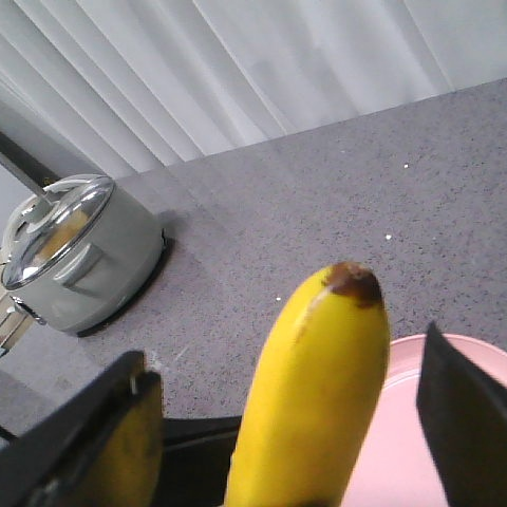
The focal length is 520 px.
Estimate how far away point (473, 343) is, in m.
0.382
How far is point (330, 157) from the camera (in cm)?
76.9
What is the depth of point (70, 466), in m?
0.074
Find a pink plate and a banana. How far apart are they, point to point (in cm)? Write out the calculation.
Pink plate: at (395, 472), depth ≈ 37.5 cm
Banana: at (324, 358), depth ≈ 12.4 cm
Offset in the image plane ≈ 15.6 cm
Depth offset = 37.5 − 12.4 = 25.1 cm
Total distance = √(offset in the image plane² + depth offset²) = √(15.6² + 25.1²) = 29.6 cm
